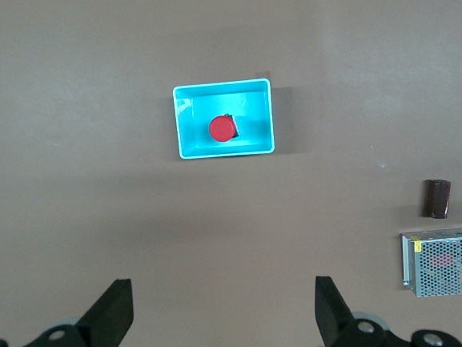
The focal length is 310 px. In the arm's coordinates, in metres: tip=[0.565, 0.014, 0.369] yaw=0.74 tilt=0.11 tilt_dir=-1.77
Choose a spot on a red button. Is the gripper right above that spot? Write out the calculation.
Red button: at (222, 127)
Where the gripper would land: (258, 170)
Gap right in the picture ≈ -0.048 m
Gap up in the picture ≈ 0.075 m
Picture right, in the arm's axes = (cos(yaw), sin(yaw)) = (cos(0.74), sin(0.74)) = (0.738, 0.674)
Picture up, in the arm's axes = (-sin(yaw), cos(yaw)) = (-0.674, 0.738)
Move = gap right × picture right + gap up × picture up = -0.048 × (0.738, 0.674) + 0.075 × (-0.674, 0.738) = (-0.086, 0.023) m
Goal = tip + move = (0.565, 0.014) + (-0.086, 0.023) = (0.479, 0.037) m
Length of the move = √((-0.086)² + 0.023²) = 0.089 m
Lined up (within 0.02 m)? 0.089 ≥ 0.02, so no
